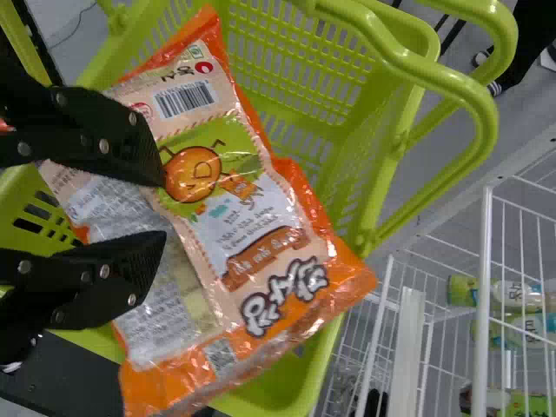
### So how far away from us is point (221, 52) in this picture? [millimetres] Roughly is fine. Don't use digits.
two hundred twenty-eight millimetres

### Distance between the orange snack bag at pixel (234, 217) and point (194, 184) please
[millimetres] Roughly is fine. Don't use digits.
thirty-one millimetres

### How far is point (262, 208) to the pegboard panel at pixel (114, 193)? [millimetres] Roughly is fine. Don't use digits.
no pegboard panel visible

